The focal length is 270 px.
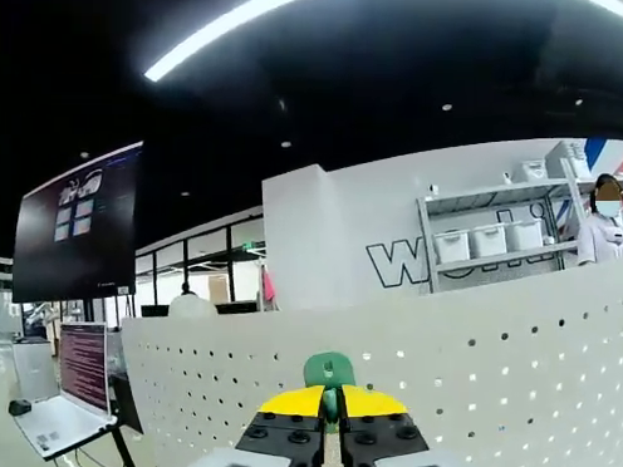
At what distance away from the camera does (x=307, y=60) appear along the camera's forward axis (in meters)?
1.762

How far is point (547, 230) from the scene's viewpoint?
200.2 cm

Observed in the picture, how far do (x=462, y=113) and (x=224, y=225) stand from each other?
11.904 feet

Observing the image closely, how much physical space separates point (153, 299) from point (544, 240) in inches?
244.02

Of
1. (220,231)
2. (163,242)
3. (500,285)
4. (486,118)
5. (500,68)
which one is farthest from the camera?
(163,242)

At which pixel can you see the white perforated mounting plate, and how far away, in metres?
(501, 368), 0.134 metres

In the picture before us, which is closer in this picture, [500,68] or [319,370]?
[319,370]

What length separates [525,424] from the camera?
111 mm

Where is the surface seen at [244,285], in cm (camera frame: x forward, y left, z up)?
(392.4, 103.3, -77.9)

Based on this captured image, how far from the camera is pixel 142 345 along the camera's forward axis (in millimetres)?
281

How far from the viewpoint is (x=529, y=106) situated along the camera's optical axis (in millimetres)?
1798

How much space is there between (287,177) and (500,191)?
226.3cm

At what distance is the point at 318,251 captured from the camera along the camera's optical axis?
2.714m

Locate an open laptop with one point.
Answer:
(68, 387)

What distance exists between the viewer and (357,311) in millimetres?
184

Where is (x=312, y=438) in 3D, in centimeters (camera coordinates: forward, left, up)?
(6.0, 0.1, -5.9)

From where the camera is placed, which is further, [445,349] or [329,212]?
[329,212]

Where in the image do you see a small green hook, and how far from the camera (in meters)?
[329, 369], 0.115 meters

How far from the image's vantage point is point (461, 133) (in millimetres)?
2403

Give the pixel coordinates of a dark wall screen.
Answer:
(74, 224)

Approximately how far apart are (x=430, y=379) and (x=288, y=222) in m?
2.801
